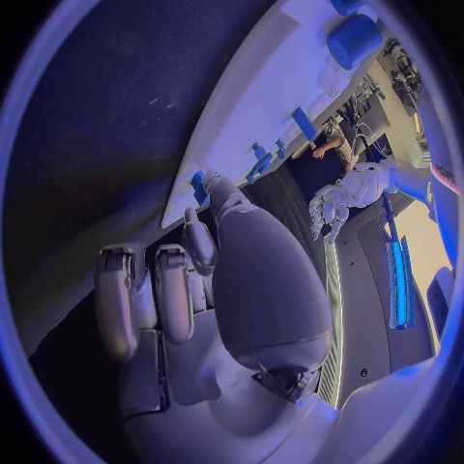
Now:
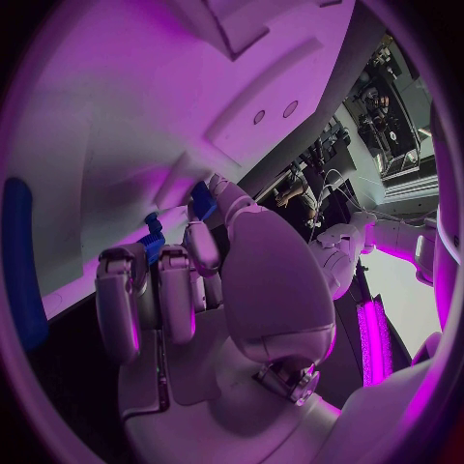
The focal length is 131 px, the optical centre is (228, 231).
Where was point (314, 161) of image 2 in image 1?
[349, 115]
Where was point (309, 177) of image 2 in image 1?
[346, 130]
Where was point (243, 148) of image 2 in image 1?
[315, 112]
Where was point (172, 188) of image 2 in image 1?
[294, 127]
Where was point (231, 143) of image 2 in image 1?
[314, 110]
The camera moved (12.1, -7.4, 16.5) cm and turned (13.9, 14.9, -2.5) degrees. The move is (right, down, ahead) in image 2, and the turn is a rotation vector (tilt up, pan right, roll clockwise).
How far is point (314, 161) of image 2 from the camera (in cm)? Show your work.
Match in image 1: (349, 115)
Lens distortion: too large to triangulate
Depth: about 61.4 cm
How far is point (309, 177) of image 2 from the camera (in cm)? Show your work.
Match in image 1: (346, 130)
Lens distortion: too large to triangulate
Depth: about 115.0 cm
